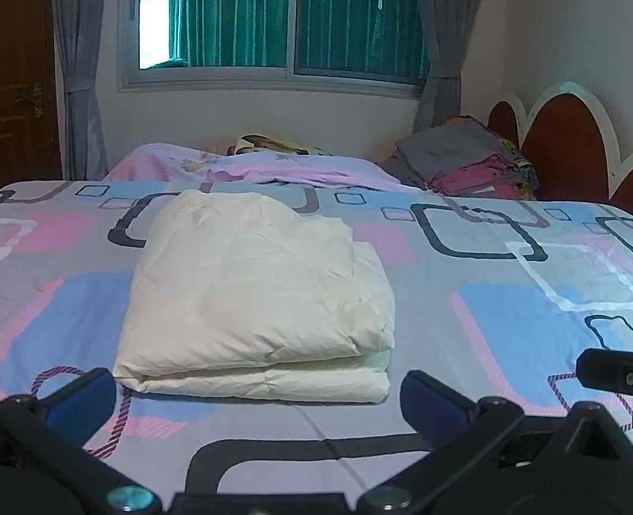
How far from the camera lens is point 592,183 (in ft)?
5.034

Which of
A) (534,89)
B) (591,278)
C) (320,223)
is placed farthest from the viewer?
(534,89)

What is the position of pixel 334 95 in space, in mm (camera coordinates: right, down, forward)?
(112, -852, 2203)

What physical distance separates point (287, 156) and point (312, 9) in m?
1.239

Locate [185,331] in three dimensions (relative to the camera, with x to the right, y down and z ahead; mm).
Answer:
(-117, 67, 377)

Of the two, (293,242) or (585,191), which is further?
(585,191)

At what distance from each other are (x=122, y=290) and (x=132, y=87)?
1.842m

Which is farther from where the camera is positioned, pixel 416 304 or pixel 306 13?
pixel 306 13

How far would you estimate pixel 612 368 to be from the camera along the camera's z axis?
15.9 cm

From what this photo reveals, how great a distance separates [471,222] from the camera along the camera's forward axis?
2.984ft

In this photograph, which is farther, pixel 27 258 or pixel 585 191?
pixel 585 191

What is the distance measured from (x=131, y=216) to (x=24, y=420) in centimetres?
75.6

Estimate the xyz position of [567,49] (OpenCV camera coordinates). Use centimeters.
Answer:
(122.9, -97.8, 166.3)

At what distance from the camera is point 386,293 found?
499 mm

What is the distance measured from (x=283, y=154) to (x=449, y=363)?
93.3 cm

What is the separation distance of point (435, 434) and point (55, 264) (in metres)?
0.626

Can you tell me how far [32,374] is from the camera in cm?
37.1

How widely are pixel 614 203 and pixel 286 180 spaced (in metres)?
1.290

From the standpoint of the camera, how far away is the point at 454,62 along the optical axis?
214.0 cm

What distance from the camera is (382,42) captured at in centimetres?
215.6

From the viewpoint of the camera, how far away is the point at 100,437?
1.076ft

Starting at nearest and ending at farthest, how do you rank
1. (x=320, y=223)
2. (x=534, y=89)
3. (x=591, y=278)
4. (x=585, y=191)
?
(x=320, y=223), (x=591, y=278), (x=585, y=191), (x=534, y=89)

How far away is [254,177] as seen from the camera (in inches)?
43.59
